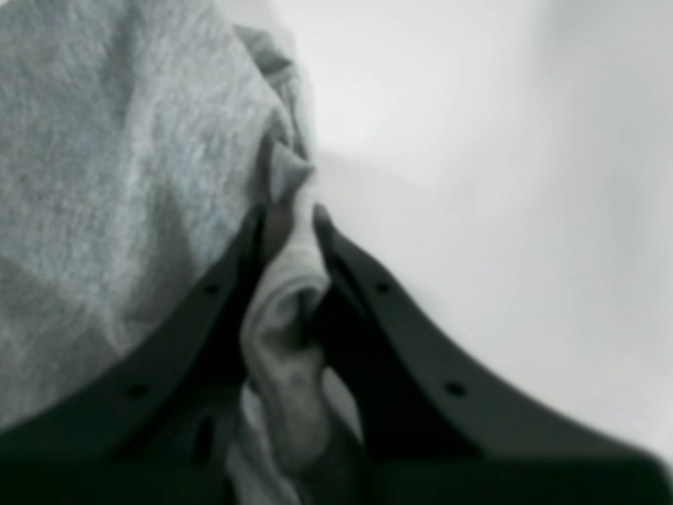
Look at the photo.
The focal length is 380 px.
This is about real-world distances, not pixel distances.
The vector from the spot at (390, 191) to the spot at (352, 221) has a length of 18 millimetres.
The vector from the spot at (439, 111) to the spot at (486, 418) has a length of 114 millimetres.
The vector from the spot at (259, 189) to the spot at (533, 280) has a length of 95 millimetres.
